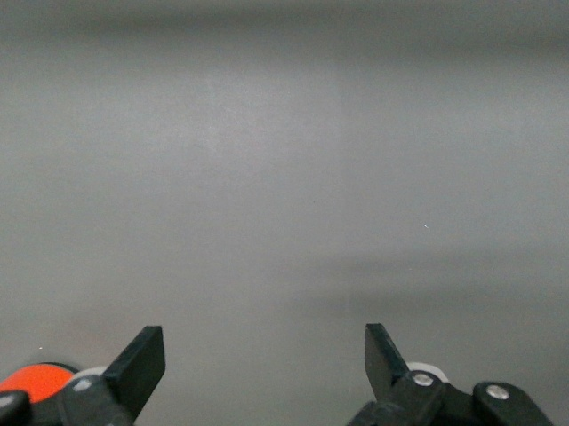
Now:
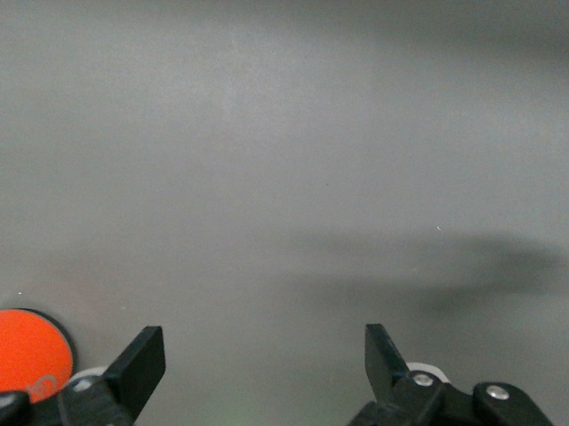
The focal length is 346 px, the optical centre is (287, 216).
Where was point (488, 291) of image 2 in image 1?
[484, 279]
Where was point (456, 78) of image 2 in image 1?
[415, 88]
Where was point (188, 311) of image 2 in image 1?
[202, 341]
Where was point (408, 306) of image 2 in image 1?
[411, 305]
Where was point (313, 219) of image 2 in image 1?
[306, 235]
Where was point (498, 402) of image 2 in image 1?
on the gripper
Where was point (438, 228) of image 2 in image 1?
[425, 226]
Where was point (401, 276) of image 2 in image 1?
[398, 277]
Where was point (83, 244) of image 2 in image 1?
[95, 291]
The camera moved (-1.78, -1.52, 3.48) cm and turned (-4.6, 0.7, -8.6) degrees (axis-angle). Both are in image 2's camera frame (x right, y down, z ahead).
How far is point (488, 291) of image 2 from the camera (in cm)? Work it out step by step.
Match in image 1: (484, 279)
Lens distortion: small
With the camera's turn undone = (484, 279) rotated by (4.6, -0.7, 8.6) degrees = (466, 278)
Disparity in x = 466 − 488 = -22 px
Pixels from centre = 466 − 287 = 179 px
Depth = (focal length × move right − pixels from centre × move ahead) / disparity = (346 × (-1.78) − 179 × 3.48) / (-22) = (-615.88 − 622.92) / (-22) = -1238.8 / (-22) = 56.3 cm
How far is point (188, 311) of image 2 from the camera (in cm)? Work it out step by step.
Match in image 1: (202, 341)
Lens distortion: small
With the camera's turn undone = (202, 341) rotated by (4.6, -0.7, 8.6) degrees = (184, 297)
Disparity in y = 297 − 311 = -14 px
Pixels from centre = 297 − 216 = 81 px
Depth = (focal length × move down − pixels from centre × move ahead) / disparity = (346 × (-1.52) − 81 × 3.48) / (-14) = (-525.92 − 281.88) / (-14) = -807.8 / (-14) = 57.7 cm
